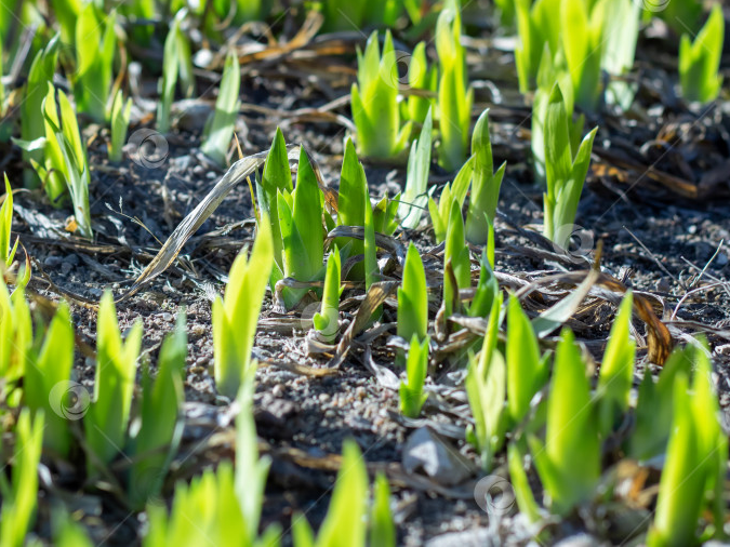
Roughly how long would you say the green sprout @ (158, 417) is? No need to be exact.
105 mm.
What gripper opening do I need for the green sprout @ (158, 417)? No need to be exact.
22 mm.
